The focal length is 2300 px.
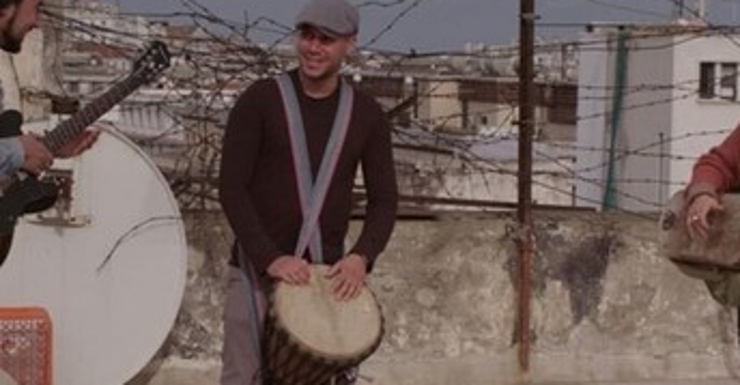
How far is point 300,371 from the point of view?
664cm

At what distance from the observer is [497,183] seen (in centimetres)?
2819

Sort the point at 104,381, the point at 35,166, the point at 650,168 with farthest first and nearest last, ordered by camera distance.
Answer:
the point at 650,168
the point at 104,381
the point at 35,166

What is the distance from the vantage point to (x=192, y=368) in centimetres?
962

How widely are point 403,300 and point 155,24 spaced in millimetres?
1586

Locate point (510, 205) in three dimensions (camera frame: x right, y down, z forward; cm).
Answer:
(64, 6, 1052)

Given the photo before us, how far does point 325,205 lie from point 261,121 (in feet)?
1.03

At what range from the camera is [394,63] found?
10.3 metres

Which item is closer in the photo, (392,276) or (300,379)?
(300,379)

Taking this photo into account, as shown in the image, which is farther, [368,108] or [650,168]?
[650,168]

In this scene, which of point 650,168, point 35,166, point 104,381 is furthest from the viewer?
point 650,168

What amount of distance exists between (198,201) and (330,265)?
3.14 m

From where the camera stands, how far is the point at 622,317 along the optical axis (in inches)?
401

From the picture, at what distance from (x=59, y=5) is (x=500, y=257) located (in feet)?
7.18

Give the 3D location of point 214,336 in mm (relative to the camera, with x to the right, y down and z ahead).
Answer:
(-657, 607, 9660)

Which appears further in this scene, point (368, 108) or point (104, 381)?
point (104, 381)

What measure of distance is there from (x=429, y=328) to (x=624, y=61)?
28.8 metres

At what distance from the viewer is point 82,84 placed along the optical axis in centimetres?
1077

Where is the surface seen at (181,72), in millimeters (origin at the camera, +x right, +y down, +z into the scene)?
(-810, -518, 9892)

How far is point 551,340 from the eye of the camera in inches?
398

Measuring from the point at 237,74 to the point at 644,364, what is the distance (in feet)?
7.33

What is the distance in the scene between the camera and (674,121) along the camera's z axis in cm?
4071

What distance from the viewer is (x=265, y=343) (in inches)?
263
